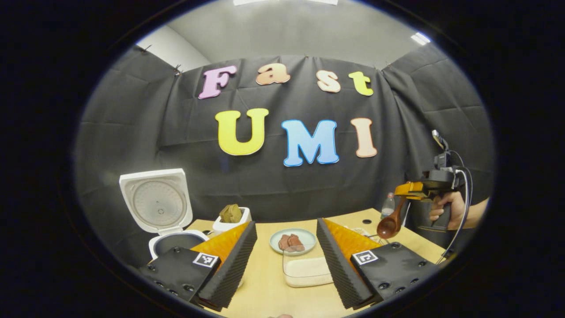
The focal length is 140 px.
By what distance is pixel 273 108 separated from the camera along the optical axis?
86.8 cm

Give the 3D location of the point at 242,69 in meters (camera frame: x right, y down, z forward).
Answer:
(-0.327, -0.823, 0.855)

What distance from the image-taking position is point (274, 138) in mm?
874

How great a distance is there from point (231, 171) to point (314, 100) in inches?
30.69

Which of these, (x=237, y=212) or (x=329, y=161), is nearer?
(x=237, y=212)

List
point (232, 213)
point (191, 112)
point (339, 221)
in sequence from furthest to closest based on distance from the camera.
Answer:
point (191, 112) → point (339, 221) → point (232, 213)

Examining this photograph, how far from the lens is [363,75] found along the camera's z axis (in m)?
0.81

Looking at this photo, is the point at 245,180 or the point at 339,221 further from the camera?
the point at 245,180

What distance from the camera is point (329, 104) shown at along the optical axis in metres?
0.86

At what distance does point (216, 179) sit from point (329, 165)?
2.488ft

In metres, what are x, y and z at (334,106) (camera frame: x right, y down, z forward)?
(0.354, -0.426, 0.859)

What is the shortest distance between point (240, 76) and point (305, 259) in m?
1.31

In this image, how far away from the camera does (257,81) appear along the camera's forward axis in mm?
856

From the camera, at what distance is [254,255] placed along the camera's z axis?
0.49 m

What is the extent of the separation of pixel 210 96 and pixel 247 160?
635 millimetres

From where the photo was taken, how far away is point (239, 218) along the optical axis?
1.922 ft

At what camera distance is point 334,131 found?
0.87 meters

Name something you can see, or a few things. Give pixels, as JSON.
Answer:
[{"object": "clear box", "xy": [306, 269]}]
